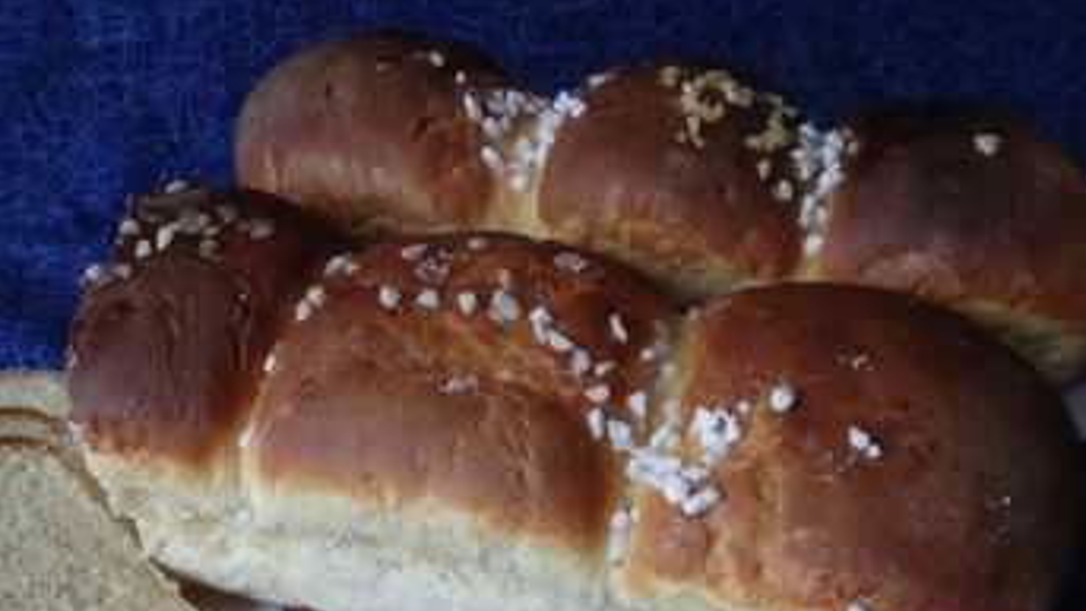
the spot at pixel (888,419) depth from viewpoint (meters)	0.435
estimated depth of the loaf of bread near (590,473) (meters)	0.443
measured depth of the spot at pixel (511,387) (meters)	0.448
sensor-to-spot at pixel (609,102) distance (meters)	0.509
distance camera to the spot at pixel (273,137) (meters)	0.528
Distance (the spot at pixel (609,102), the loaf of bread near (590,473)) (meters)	0.109
